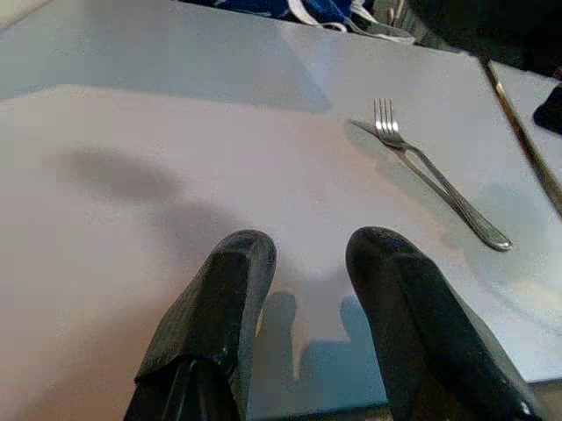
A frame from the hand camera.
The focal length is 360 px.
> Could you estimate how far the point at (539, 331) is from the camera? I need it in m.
0.149 meters.
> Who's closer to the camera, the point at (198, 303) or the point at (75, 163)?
The point at (198, 303).
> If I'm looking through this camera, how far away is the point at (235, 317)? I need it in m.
0.063 meters.
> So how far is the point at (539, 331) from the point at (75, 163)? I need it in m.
0.226 meters.
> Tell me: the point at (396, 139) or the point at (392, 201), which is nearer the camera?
The point at (392, 201).
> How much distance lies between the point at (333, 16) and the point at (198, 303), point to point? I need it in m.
0.925 meters.
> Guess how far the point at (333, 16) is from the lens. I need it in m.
0.847 meters.
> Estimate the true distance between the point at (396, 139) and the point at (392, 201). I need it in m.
0.071 meters.
